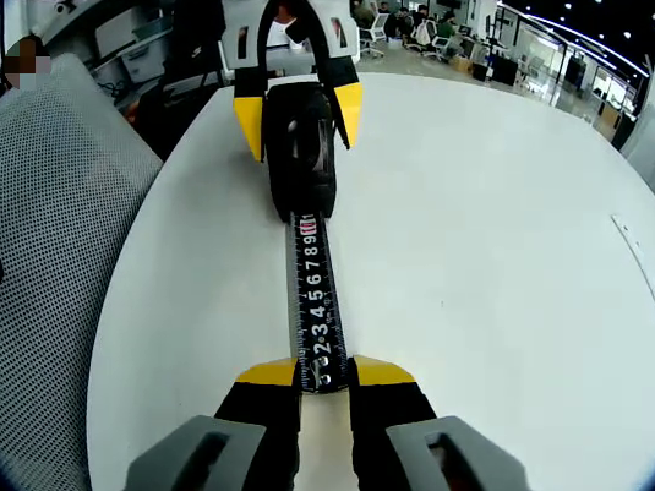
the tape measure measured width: 2.2 cm
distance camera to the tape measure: 12.6 cm
